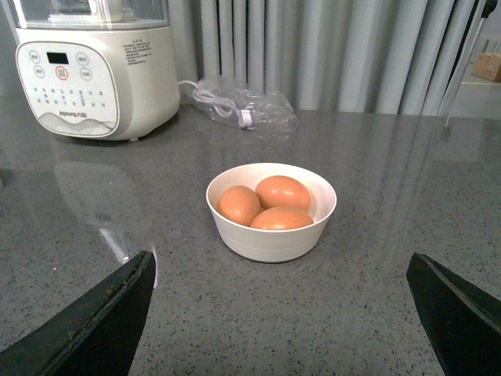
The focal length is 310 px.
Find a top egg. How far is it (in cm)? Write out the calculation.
Location: (277, 191)
Edge pixels: (255, 191), (309, 193)
Apparent span = √((309 − 255)² + (193 − 191)²) = 54 px
Real span ≈ 5.3 cm
Distance from the camera = focal length × real span / apparent span = 310 × 5.3 / 54 = 30.4 cm
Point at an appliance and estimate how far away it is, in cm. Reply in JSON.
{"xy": [95, 59], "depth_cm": 40.3}
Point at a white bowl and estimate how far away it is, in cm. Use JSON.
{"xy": [264, 246], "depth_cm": 24.9}
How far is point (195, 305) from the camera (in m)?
0.231
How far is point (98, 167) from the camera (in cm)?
42.5
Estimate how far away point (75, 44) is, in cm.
39.7
